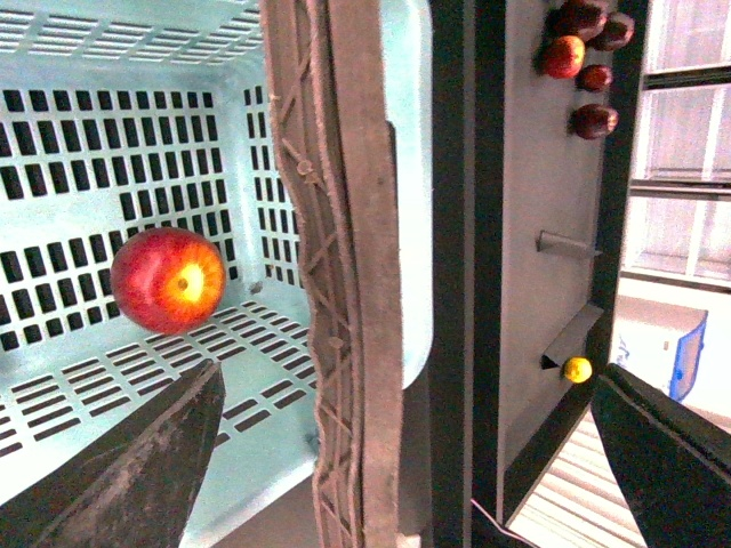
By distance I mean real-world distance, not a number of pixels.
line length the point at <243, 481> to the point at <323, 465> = 0.131m.
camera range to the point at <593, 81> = 1.012m.
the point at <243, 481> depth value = 0.249m.
